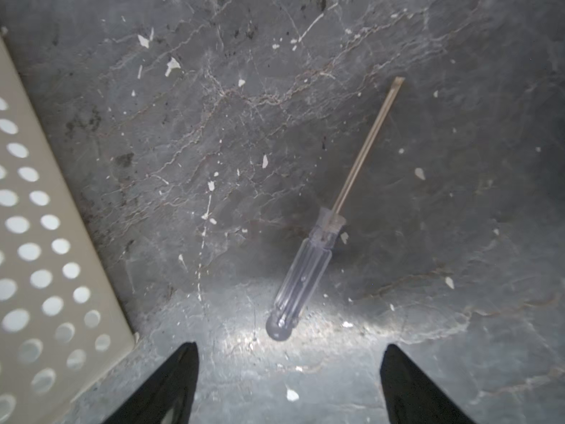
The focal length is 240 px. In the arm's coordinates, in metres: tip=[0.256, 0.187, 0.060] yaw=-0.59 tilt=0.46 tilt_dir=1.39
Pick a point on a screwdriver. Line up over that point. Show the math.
Screwdriver: pixel (303, 276)
Where the gripper would land: (315, 303)
Gap right in the image: about -0.007 m
Gap up in the image: about 0.014 m
Image right, in the arm's axes = (cos(yaw), sin(yaw)) = (cos(-0.59), sin(-0.59)) = (0.831, -0.556)
Image up, in the arm's axes = (-sin(yaw), cos(yaw)) = (0.556, 0.831)
Move = gap right * image right + gap up * image up = -0.007 * (0.831, -0.556) + 0.014 * (0.556, 0.831) = (0.002, 0.016) m
Goal = tip + move = (0.256, 0.187) + (0.002, 0.016) = (0.258, 0.203) m
Length of the move = sqrt(0.002^2 + 0.016^2) = 0.016 m
Already lined up (within 0.02 m)? 0.016 < 0.02, so yes
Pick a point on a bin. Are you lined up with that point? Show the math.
Bin: pixel (15, 224)
Where the gripper would land: (315, 303)
Gap right in the image: about -0.153 m
Gap up in the image: about 0.044 m
Image right, in the arm's axes = (cos(yaw), sin(yaw)) = (cos(-0.59), sin(-0.59)) = (0.831, -0.556)
Image up, in the arm's axes = (-sin(yaw), cos(yaw)) = (0.556, 0.831)
Move = gap right * image right + gap up * image up = -0.153 * (0.831, -0.556) + 0.044 * (0.556, 0.831) = (-0.103, 0.122) m
Goal = tip + move = (0.256, 0.187) + (-0.103, 0.122) = (0.153, 0.309) m
Length of the move = sqrt((-0.103)^2 + 0.122^2) = 0.160 m
Lined up (within 0.02 m)? 0.160 >= 0.02, so no
